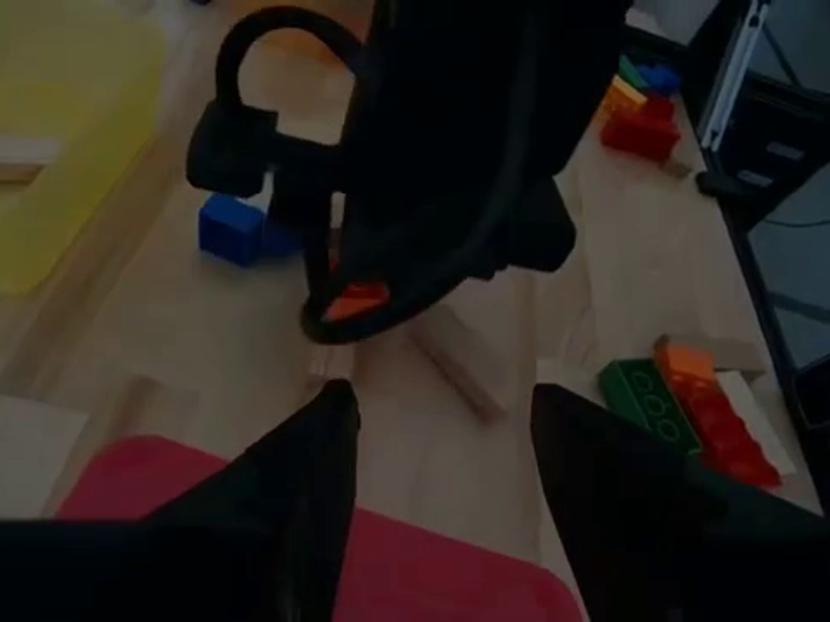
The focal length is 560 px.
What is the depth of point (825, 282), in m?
2.124
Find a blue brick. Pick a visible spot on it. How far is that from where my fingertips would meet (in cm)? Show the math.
Where the fingertips would meet: pixel (453, 413), depth: about 11.0 cm
Blue brick: pixel (230, 222), depth: about 31.5 cm
Ahead = object depth - fingertip depth = 31.5 - 11.0 = 20.5 cm
Right of the fingertips: about -10.6 cm
Down from the fingertips: about -7.2 cm
Distance = sqrt(ahead^2 + right^2 + down^2) = sqrt(20.5^2 + (-10.6)^2 + (-7.2)^2) = 24.2 cm
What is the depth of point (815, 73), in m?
2.911
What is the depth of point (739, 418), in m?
0.346
